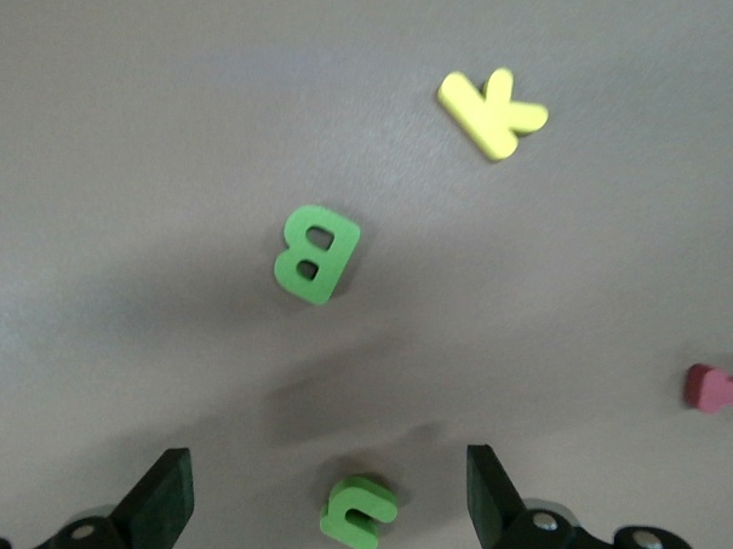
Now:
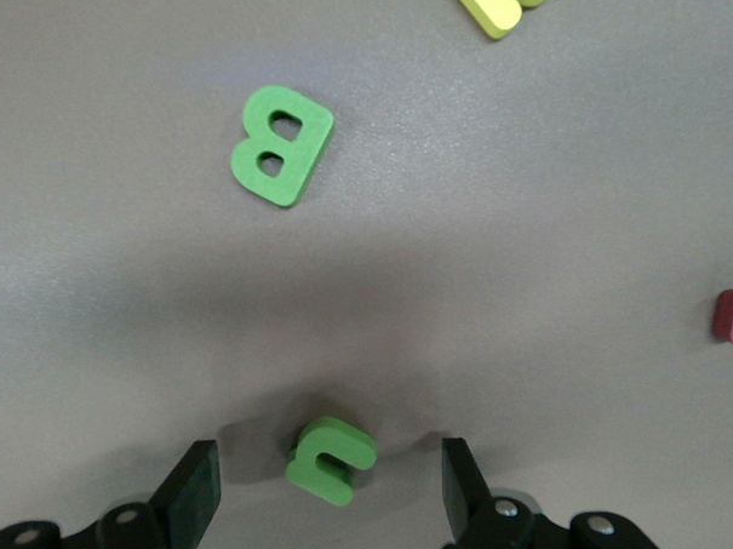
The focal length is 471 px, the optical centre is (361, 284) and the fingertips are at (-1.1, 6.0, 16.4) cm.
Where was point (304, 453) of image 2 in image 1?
[336, 509]
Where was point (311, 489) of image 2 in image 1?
[341, 539]
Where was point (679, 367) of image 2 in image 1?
[656, 430]
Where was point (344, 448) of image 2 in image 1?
[370, 505]
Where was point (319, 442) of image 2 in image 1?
[348, 500]
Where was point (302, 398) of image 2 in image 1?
[333, 460]
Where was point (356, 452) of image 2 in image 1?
[381, 508]
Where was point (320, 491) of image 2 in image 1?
[349, 541]
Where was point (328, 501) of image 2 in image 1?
out of view
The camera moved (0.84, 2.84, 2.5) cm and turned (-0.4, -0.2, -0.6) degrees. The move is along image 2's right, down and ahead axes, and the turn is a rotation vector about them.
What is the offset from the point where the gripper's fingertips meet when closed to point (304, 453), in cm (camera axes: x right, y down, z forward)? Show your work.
Same point in image 1: (336, 509)
Lens distortion: small
With the camera's turn undone = (336, 509) rotated by (0.4, 0.2, 0.6) degrees = (335, 505)
Parallax in y = 505 - 453 = 52 px
Pixels from centre = 505 - 284 = 221 px
Depth = (focal length × move down - pixels from centre × move ahead) / parallax = (471 × 2.84 - 221 × 2.5) / 52 = (1337.64 - 552.5) / 52 = 785.14 / 52 = 15.1 cm
Right of the camera = (x - centre x) × depth / focal length = (304 - 361) × 15.1 / 471 = -1.8 cm
Down from the camera = (y - centre y) × depth / focal length = (453 - 284) × 15.1 / 471 = 5.4 cm
From the fingertips = (right, down, depth) - fingertips = (-1.8, 5.4, 15.1) - (-1.1, 6.0, 16.4) = (-0.7, -0.6, -1.3) cm
Would the fingertips close on that exact spot? yes
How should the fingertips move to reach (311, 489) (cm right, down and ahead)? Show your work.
Same point in image 1: (341, 539)
Lens distortion: small
With the camera's turn undone = (341, 539) rotated by (0.4, 0.2, 0.6) degrees = (340, 535)
Parallax in y = 535 - 489 = 46 px
Pixels from centre = 535 - 284 = 251 px
Depth = (focal length × move down - pixels from centre × move ahead) / parallax = (471 × 2.84 - 251 × 2.5) / 46 = (1337.64 - 627.5) / 46 = 710.14 / 46 = 15.4 cm
Right of the camera = (x - centre x) × depth / focal length = (311 - 361) × 15.4 / 471 = -1.6 cm
Down from the camera = (y - centre y) × depth / focal length = (489 - 284) × 15.4 / 471 = 6.7 cm
From the fingertips = (right, down, depth) - fingertips = (-1.6, 6.7, 15.4) - (-1.1, 6.0, 16.4) = (-0.5, 0.7, -1.0) cm
Would the fingertips close on that exact spot? yes
